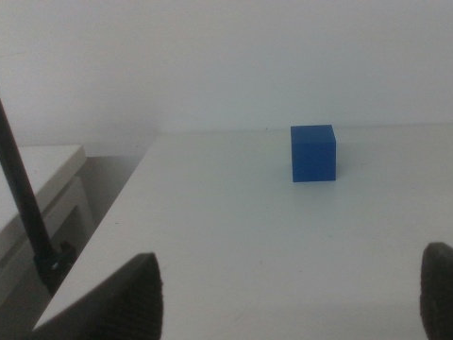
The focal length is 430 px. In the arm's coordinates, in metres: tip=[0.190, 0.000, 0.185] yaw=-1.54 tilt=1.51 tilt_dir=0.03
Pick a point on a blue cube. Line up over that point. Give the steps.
Blue cube: at (313, 138)
Going straight down, the gripper lands: below the picture
Error right in the picture ≈ 0.031 m
Error up in the picture ≈ 0.364 m
Picture right, in the arm's axes = (cos(yaw), sin(yaw)) = (cos(-1.54), sin(-1.54)) = (0.031, -1.000)
Picture up, in the arm's axes = (-sin(yaw), cos(yaw)) = (1.000, 0.031)
Move = error right × picture right + error up × picture up = 0.031 × (0.031, -1.000) + 0.364 × (1.000, 0.031) = (0.365, -0.020) m
New position = tip + move = (0.190, 0.000) + (0.365, -0.020) = (0.555, -0.020) m
Distance to move = √(0.365² + (-0.020)²) = 0.366 m
Lined up before the move (within 0.02 m)? 0.366 ≥ 0.02, so no
